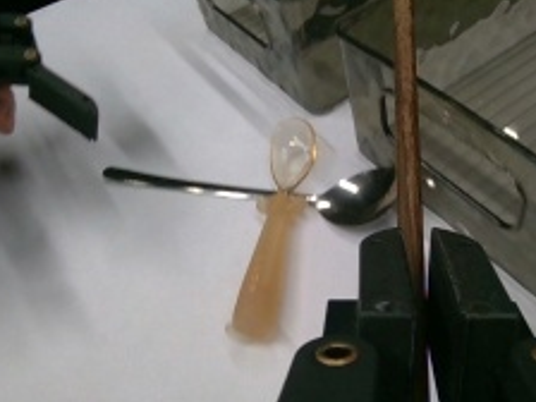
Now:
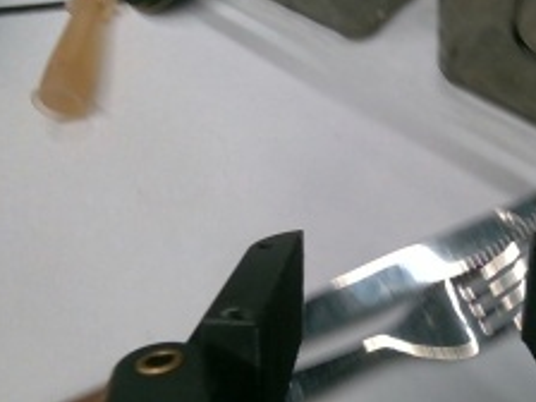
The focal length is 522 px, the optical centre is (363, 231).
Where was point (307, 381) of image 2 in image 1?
out of view
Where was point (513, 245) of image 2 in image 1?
out of view
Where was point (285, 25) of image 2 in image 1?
hidden
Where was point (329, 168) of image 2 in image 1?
out of view
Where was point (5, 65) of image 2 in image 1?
[189, 254]
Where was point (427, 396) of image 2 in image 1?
out of view
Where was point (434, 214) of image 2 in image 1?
out of view
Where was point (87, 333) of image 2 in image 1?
out of view
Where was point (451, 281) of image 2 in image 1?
out of view
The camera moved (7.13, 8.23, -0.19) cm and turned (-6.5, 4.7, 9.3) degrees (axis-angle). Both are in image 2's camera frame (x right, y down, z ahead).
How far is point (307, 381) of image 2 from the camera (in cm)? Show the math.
Match in image 1: out of view, so can't triangulate
Estimated depth ≈ 15.6 cm
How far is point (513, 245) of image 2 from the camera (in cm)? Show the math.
Match in image 1: out of view, so can't triangulate
Estimated depth ≈ 17.0 cm
